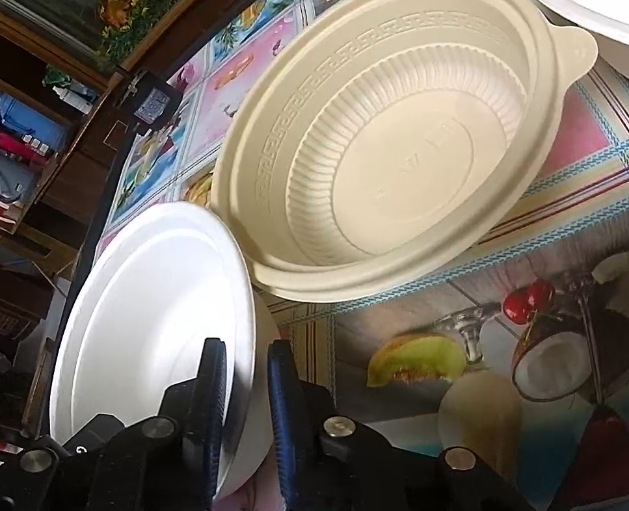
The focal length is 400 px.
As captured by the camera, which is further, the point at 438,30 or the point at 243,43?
the point at 243,43

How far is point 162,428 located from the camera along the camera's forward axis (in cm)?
7.5

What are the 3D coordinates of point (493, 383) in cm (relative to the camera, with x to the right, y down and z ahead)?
(5.6, 3.8, 10.9)

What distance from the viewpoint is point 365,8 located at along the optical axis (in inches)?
6.27

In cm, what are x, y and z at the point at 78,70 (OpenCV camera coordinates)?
(-78.1, -64.2, 108.5)

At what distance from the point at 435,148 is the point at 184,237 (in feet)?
0.386

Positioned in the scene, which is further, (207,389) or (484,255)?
(484,255)

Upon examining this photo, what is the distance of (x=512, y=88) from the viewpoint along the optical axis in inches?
5.13

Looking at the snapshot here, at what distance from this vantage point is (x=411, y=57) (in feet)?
0.555

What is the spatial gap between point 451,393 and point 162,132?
40.8cm

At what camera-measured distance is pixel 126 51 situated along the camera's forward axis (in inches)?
43.14

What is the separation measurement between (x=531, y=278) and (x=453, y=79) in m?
0.098

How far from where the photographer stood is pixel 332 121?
193mm

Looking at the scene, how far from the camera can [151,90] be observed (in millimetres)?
392

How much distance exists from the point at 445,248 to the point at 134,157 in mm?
450

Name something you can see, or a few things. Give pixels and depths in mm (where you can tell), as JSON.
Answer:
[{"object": "beige ribbed bowl", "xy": [395, 138], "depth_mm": 177}, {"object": "tablecloth", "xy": [623, 203]}]

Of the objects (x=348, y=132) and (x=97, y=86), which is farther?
(x=97, y=86)

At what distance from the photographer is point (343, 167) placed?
19.1 cm
